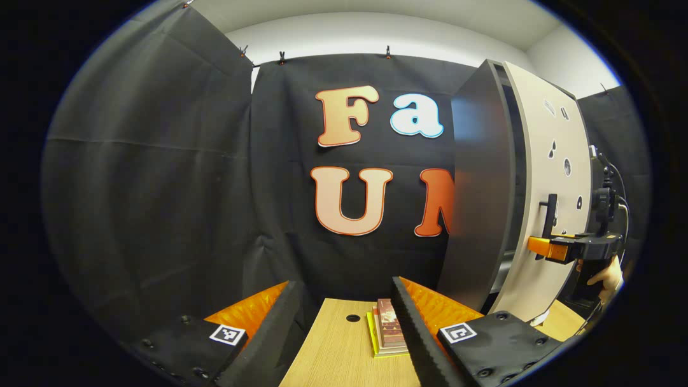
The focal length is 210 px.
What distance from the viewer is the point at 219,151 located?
62.2cm

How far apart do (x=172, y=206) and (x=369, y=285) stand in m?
0.829

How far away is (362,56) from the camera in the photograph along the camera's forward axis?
78.6cm

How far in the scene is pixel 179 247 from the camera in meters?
0.403

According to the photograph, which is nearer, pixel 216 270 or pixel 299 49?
pixel 216 270

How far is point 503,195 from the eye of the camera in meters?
0.336

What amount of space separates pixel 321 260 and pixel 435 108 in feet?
2.992

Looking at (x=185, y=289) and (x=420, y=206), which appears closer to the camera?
(x=185, y=289)

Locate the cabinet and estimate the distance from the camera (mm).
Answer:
(483, 188), 431 mm

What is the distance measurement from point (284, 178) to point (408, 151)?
0.544 metres

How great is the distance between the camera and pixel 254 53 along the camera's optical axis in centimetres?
87.9

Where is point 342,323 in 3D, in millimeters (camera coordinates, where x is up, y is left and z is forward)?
(-569, 3, 633)

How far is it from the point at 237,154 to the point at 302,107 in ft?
1.222

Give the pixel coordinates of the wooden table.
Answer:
(331, 372)

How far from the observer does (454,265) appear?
1.851 feet

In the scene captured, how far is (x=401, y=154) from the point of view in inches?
30.33

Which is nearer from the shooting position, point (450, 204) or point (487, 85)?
point (487, 85)

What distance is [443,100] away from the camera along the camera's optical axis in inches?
29.10

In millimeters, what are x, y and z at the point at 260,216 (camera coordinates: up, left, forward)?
(-114, 355, 810)
